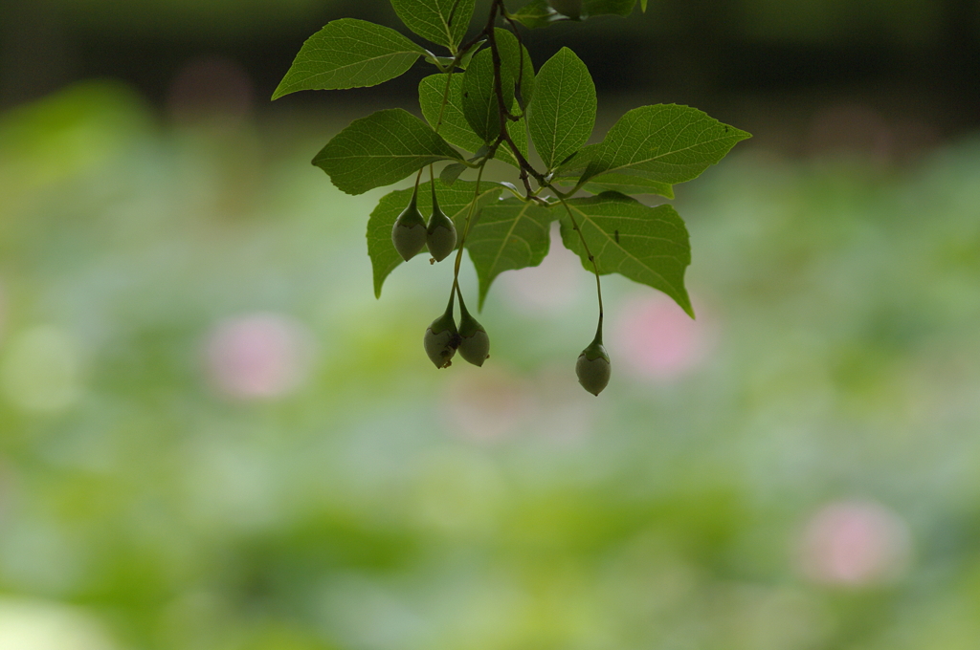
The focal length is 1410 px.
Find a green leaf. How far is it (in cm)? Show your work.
Pixel: (657, 145)
Edges: (561, 166), (746, 133)
Size in the image = √((746 - 561)² + (166 - 133)²) = 188 px
Actual size ≈ 5.0 cm
Distance = focal length · actual size / size in the image = 1410 · 5.0 / 188 = 37.5 cm
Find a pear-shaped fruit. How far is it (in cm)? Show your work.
Pixel: (440, 232)
Edges: (434, 184), (442, 259)
Size in the image = √((442 - 434)² + (259 - 184)²) = 75 px
Actual size ≈ 2.0 cm
Distance = focal length · actual size / size in the image = 1410 · 2.0 / 75 = 37.6 cm
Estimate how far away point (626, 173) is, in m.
0.37
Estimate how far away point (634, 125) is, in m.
0.37
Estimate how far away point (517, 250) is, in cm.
41.1
